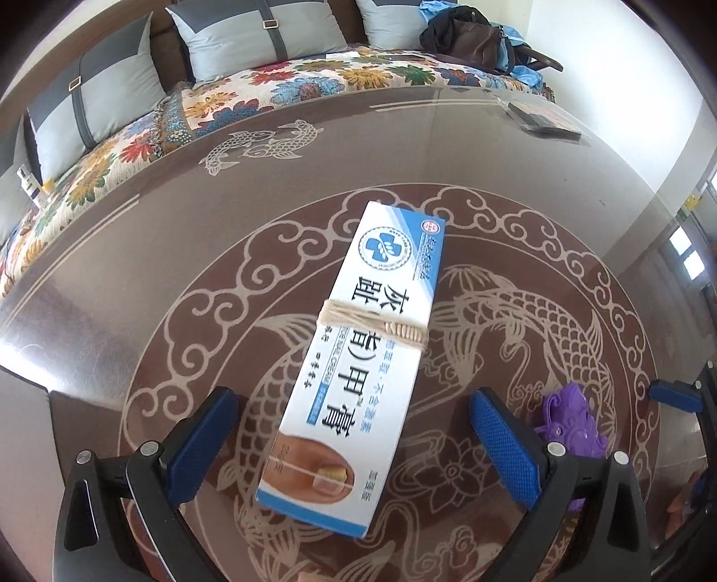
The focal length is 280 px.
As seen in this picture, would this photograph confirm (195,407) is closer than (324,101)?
Yes

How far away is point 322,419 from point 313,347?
0.03m

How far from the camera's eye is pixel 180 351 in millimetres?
122

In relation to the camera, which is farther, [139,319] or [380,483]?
[139,319]

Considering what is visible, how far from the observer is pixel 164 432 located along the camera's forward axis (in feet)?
0.34

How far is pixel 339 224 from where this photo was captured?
15.7 cm

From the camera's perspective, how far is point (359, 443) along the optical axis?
8.4 cm

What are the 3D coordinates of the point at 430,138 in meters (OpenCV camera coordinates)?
(0.072, -0.158, 0.209)

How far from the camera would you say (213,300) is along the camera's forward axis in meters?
0.14

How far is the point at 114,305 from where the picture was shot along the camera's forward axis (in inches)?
5.28

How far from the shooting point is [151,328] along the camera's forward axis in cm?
12.7

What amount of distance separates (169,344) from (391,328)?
4.52 inches

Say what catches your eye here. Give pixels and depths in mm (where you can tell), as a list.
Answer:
- table (135, 251): 154 mm
- cushions (103, 94)
- box (359, 367): 96 mm

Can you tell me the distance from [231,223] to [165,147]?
0.46 m

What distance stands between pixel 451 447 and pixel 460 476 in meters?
0.01

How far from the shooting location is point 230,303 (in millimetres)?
134

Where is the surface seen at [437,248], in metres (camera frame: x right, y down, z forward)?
(0.039, -0.028, 0.118)

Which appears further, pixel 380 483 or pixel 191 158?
pixel 191 158
